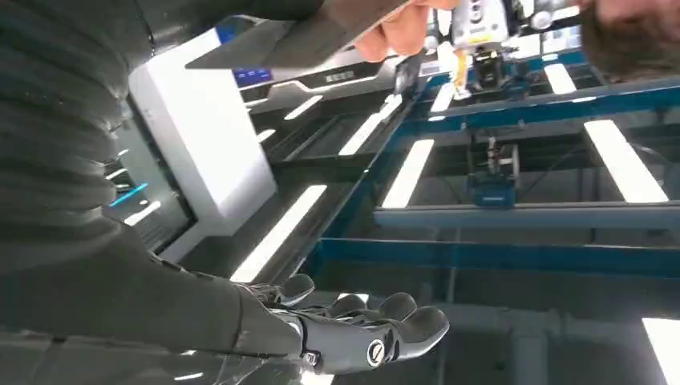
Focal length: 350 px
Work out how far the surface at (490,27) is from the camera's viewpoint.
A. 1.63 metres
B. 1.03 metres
A. 1.63 metres
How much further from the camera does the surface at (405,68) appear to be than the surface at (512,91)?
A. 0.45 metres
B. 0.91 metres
B. 0.91 metres
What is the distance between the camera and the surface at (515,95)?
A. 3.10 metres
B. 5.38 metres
A. 3.10 metres
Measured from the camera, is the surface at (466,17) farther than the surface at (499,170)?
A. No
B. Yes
A. No
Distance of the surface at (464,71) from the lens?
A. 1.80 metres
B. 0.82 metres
A. 1.80 metres
